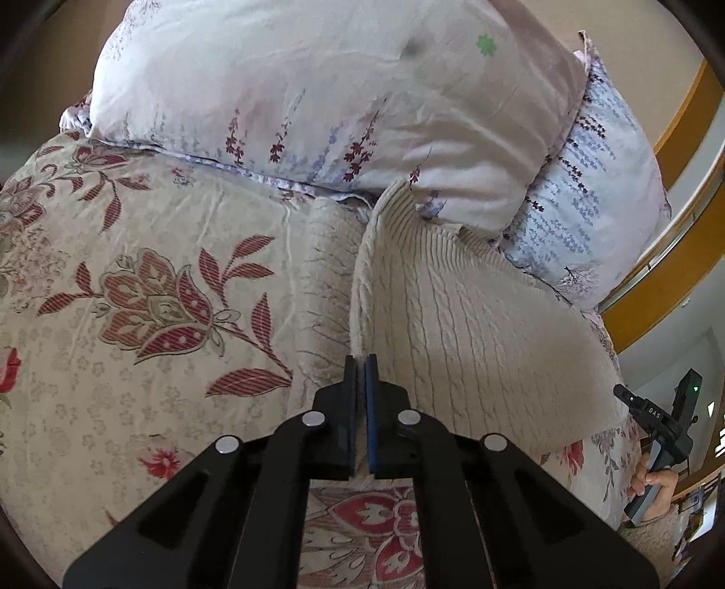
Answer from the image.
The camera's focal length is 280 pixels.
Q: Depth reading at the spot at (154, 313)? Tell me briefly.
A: 12.2 centimetres.
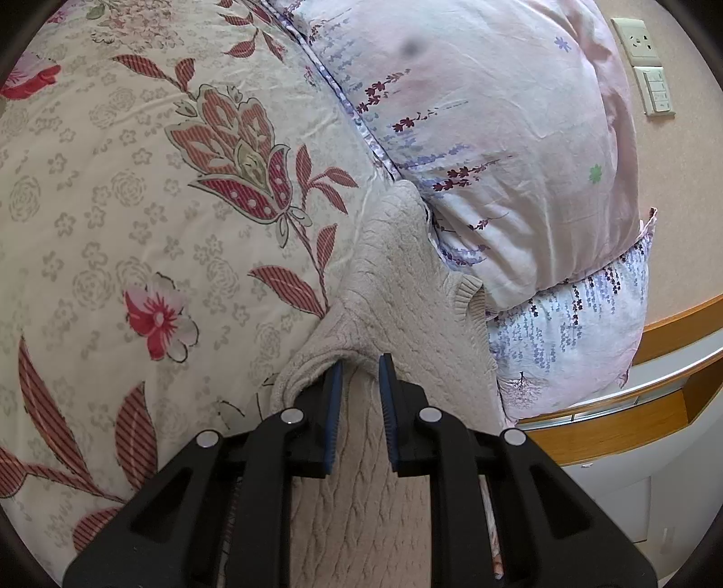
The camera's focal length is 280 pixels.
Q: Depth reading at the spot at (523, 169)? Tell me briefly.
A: 19.5 centimetres.
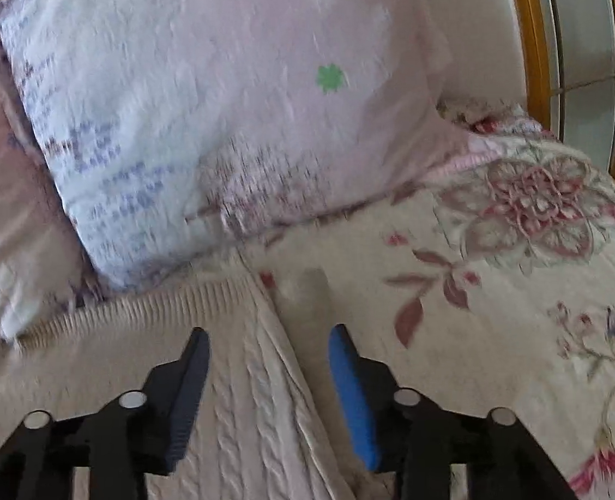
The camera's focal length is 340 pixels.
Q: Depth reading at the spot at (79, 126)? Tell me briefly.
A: 23.4 centimetres.
